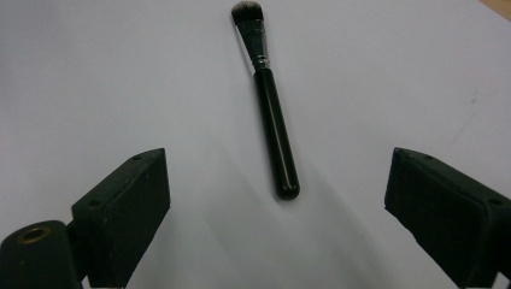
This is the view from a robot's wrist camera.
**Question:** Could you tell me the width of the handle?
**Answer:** 10 mm

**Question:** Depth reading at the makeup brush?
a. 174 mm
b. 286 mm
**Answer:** a

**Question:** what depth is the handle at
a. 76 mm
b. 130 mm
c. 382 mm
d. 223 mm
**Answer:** b

